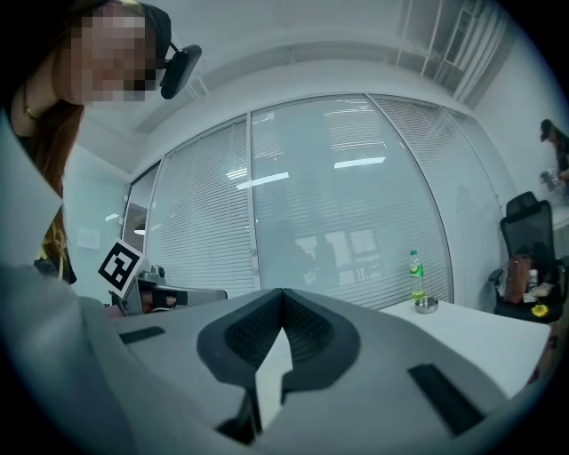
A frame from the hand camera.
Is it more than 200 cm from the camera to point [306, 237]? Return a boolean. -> false
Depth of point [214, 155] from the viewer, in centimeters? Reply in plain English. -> Seen from the camera, point [214, 155] lies at a depth of 94.0 cm.
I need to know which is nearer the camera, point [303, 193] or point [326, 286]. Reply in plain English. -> Out of point [303, 193] and point [326, 286], closest to the camera is point [326, 286].
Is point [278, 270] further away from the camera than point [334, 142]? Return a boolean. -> false
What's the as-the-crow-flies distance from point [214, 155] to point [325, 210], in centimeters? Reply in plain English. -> Between point [214, 155] and point [325, 210], the distance is 95.7 cm.
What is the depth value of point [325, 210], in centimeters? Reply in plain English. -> In this image, the depth of point [325, 210] is roughly 66.3 cm.
